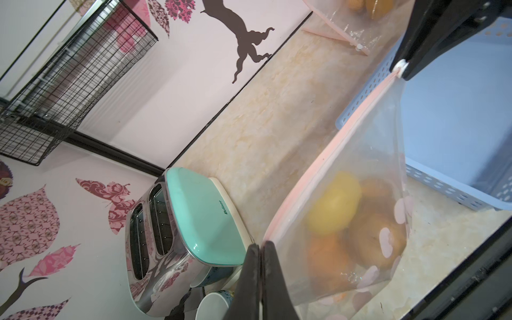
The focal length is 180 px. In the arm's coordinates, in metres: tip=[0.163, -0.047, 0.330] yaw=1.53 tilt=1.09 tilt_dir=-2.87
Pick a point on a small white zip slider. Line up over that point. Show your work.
Small white zip slider: at (400, 66)
Spot straight below the gripper: (345, 262)
Error right in the image: about 0.121 m
Error up in the image: about 0.156 m
Image right, in the arm's axes = (cos(yaw), sin(yaw)) = (cos(1.53), sin(1.53)) = (0.041, 0.999)
Image up, in the arm's axes = (-sin(yaw), cos(yaw)) = (-0.999, 0.041)
Move = error right * image right + error up * image up = 0.121 * (0.041, 0.999) + 0.156 * (-0.999, 0.041) = (-0.151, 0.127) m
Goal = tip + move = (0.163, -0.047) + (-0.151, 0.127) = (0.012, 0.080) m
Distance to move = sqrt((-0.151)^2 + 0.127^2) = 0.197 m
Lined up before the move (within 0.02 m)? 0.197 >= 0.02, so no
